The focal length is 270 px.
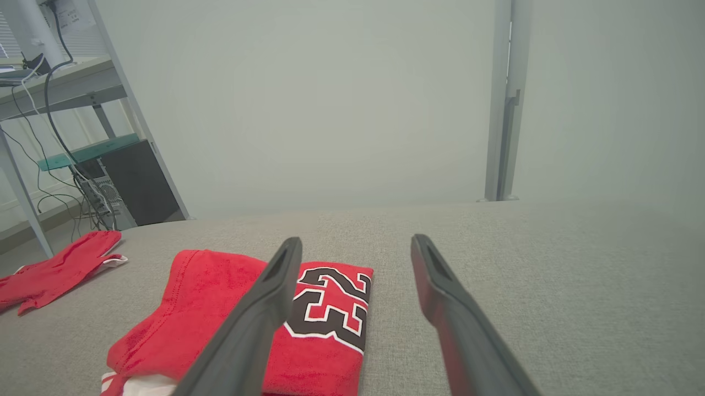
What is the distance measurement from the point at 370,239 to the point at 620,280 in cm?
26.0

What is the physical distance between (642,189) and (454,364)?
0.889 m

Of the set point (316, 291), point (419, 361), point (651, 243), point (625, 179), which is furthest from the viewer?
point (625, 179)

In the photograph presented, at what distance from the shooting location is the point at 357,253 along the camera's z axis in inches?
13.49

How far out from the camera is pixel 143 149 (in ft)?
5.036

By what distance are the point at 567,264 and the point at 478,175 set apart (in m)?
0.462

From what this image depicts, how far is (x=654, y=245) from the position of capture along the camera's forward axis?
28.6 cm

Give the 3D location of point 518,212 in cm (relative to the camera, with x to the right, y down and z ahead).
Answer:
(24.0, -1.0, 39.2)

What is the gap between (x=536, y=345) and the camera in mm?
203

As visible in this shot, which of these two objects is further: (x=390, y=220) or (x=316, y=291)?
(x=390, y=220)

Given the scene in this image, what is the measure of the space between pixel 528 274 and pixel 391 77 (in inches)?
20.92

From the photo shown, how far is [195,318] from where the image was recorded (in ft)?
0.770

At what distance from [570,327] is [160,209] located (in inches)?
76.98

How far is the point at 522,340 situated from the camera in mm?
208

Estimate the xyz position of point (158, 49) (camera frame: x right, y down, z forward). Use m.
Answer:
(-0.502, -0.442, 0.685)

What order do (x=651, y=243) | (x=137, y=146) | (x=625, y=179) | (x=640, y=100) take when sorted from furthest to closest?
(x=137, y=146)
(x=625, y=179)
(x=640, y=100)
(x=651, y=243)

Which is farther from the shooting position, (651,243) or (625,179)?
(625,179)

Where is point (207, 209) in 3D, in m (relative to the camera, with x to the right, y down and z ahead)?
(-0.486, -0.035, 0.908)

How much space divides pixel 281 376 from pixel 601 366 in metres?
0.222

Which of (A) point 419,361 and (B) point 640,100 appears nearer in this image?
(A) point 419,361

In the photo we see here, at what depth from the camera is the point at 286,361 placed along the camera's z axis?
0.191 metres

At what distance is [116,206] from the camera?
1.356m

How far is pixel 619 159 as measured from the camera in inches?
24.16
